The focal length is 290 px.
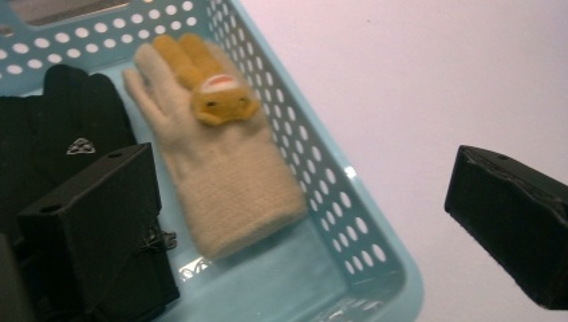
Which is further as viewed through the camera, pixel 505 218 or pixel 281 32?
pixel 281 32

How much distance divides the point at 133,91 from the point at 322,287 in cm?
19.5

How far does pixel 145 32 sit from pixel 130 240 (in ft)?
0.810

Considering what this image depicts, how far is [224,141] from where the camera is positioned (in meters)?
0.190

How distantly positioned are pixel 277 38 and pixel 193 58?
0.342ft

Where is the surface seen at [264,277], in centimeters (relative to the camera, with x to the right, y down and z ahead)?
(-1.3, 7.7, 19.3)

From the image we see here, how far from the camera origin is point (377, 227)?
137 millimetres

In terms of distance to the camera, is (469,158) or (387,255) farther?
(387,255)

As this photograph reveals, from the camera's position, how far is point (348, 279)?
0.189 m

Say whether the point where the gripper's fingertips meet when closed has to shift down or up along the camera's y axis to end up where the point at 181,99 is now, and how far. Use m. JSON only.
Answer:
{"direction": "up", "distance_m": 0.045}

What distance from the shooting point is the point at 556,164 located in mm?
254

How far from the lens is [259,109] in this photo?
0.205 metres

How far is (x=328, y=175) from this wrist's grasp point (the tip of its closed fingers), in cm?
5.3

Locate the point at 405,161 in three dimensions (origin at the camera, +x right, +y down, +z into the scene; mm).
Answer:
(103, 0, 246)

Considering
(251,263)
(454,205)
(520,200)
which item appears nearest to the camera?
(520,200)

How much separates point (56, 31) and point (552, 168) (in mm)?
430

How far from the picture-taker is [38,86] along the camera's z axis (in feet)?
0.816

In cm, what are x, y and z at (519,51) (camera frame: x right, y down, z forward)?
(26.1, -12.2, 32.1)

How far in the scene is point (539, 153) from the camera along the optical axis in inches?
10.18

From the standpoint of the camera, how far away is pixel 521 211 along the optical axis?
0.213 ft

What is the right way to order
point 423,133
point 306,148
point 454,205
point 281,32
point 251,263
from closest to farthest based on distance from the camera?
point 454,205 < point 306,148 < point 251,263 < point 423,133 < point 281,32

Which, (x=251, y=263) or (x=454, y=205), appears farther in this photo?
(x=251, y=263)

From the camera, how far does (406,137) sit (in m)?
0.258

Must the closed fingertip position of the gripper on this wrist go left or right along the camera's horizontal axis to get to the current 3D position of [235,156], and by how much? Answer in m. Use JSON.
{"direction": "left", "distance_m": 0.042}

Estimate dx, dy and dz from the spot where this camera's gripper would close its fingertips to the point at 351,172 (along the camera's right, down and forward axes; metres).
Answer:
(0.024, 0.004, 0.035)

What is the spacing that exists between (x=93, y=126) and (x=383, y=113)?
0.236 m

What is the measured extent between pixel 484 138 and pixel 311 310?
0.216 metres
